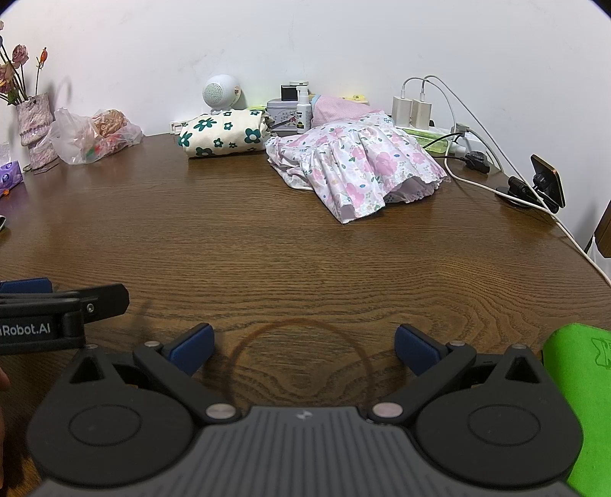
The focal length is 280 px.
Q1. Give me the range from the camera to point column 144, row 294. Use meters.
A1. It's 0.180 m away.

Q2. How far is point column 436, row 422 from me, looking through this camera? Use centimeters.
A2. I'd say 4.7 cm.

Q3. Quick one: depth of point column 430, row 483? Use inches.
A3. 1.3 in or so.

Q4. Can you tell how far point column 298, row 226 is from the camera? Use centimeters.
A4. Close to 24.9 cm.

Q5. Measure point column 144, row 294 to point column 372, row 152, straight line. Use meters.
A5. 0.242 m or so.

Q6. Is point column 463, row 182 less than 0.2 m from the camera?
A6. No.

